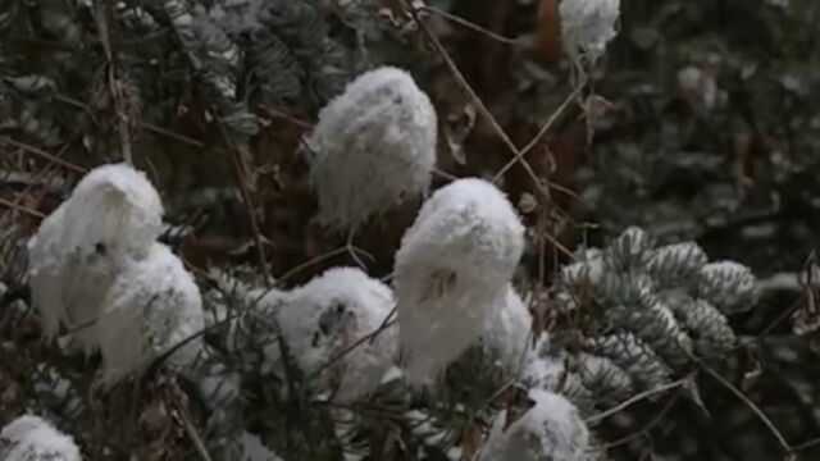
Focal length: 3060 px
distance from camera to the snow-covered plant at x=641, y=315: 118.5 centimetres
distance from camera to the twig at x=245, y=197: 120.1 centimetres
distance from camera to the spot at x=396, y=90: 106.7 centimetres
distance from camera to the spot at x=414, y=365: 103.2 centimetres
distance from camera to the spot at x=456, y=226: 100.0 centimetres
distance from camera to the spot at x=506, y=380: 110.8 centimetres
